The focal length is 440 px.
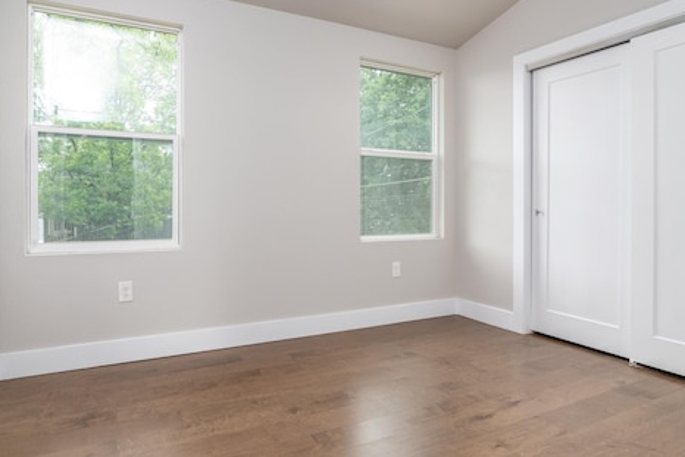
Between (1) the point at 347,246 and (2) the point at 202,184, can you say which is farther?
(1) the point at 347,246

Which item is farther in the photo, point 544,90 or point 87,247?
point 544,90

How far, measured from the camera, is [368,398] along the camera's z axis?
7.37 ft

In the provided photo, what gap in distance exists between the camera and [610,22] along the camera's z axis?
2.84m

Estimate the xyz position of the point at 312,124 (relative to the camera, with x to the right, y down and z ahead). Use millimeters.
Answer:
(-237, -807, 3315)

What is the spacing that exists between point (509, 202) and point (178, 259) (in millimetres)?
2574

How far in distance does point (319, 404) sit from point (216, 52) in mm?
2332

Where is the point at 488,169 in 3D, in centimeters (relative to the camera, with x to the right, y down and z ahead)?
(123, -50, 374)

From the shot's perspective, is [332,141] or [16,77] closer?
[16,77]

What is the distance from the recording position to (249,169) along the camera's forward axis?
306 centimetres

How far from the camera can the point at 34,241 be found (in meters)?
2.48

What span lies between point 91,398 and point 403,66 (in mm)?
3304

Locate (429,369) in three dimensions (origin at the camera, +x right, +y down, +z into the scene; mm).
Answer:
(519, 844, 2685)

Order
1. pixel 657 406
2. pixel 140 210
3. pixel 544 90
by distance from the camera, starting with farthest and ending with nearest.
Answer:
pixel 544 90
pixel 140 210
pixel 657 406

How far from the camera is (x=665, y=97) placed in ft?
8.70

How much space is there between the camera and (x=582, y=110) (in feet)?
10.3

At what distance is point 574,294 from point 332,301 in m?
1.76

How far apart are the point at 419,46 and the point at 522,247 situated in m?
1.92

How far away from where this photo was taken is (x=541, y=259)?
348cm

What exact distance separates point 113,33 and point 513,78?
2929 millimetres

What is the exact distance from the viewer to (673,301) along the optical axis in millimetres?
2683

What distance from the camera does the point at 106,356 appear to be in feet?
8.61

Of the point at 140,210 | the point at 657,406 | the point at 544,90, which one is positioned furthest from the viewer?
the point at 544,90
